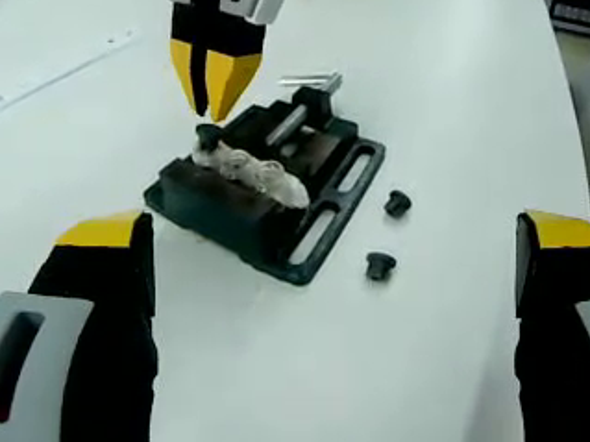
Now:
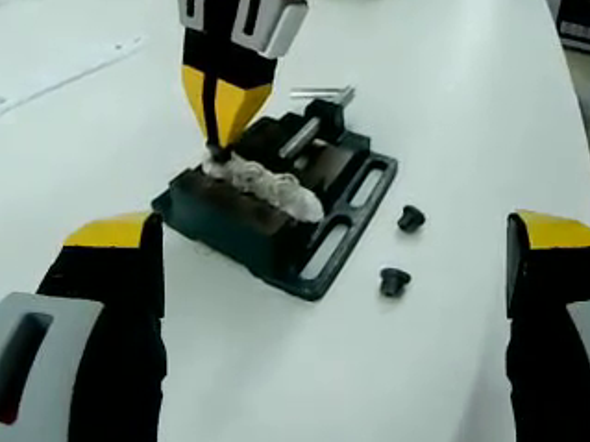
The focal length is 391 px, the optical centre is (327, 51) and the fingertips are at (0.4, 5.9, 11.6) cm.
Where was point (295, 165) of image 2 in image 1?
[281, 152]
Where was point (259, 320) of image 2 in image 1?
[249, 307]
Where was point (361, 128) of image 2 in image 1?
[348, 114]
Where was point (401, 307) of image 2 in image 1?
[388, 291]
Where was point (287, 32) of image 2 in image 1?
out of view
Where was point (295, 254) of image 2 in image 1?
[283, 239]
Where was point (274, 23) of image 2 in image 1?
out of view
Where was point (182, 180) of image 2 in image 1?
[172, 169]
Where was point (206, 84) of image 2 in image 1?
[194, 55]
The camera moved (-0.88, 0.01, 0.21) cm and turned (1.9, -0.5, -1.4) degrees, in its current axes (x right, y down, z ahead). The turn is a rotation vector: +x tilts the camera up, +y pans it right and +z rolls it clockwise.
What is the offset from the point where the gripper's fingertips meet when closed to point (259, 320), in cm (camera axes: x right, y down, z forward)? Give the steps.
Match in image 1: (249, 307)
Lens distortion: too large to triangulate
Estimated depth ≈ 17.9 cm
Right of the camera ≈ -3.8 cm
Down from the camera ≈ 15.1 cm
Offset = (right, down, depth) − fingertips = (-3.8, 15.1, 17.9) − (0.4, 5.9, 11.6) = (-4.2, 9.2, 6.3) cm
Between the fingers? no
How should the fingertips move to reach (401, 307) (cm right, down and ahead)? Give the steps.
Match in image 1: (388, 291)
Lens distortion: too large to triangulate
Estimated depth ≈ 19.3 cm
Right of the camera ≈ 4.4 cm
Down from the camera ≈ 15.1 cm
Offset = (right, down, depth) − fingertips = (4.4, 15.1, 19.3) − (0.4, 5.9, 11.6) = (4.0, 9.2, 7.7) cm
Between the fingers? no
